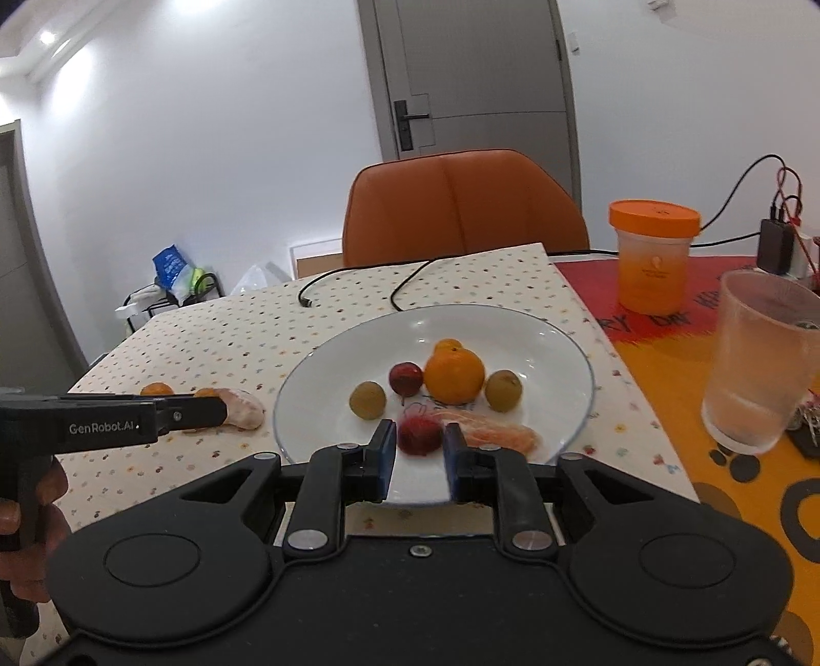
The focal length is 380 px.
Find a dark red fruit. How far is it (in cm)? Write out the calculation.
Pixel: (405, 378)
Endpoints: (405, 362), (406, 397)
Size in the image = sqrt((406 - 405)**2 + (397 - 362)**2) = 35 px
Actual size ~ 2.5 cm
Distance = focal length * actual size / size in the image = 380 * 2.5 / 35 = 27.1 cm
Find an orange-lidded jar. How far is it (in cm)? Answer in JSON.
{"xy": [652, 255], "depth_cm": 31.8}
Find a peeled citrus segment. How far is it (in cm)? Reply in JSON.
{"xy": [505, 435], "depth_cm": 20.7}
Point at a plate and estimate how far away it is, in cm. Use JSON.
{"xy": [569, 358], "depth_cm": 24.6}
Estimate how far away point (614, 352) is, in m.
0.291
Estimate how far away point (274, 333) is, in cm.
43.0
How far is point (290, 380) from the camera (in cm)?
26.2
